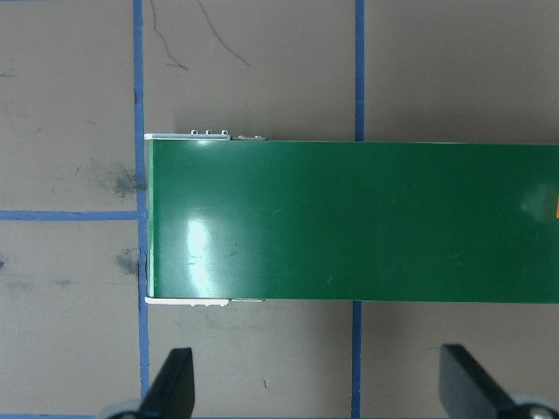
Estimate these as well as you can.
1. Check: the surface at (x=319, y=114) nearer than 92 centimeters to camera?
Yep
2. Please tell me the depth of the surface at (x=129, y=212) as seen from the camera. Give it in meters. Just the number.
0.453
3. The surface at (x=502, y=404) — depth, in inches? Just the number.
4.3
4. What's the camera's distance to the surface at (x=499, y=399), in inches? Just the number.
4.3
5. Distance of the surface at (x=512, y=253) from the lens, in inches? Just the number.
14.9
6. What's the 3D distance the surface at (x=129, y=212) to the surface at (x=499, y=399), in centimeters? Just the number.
41.7
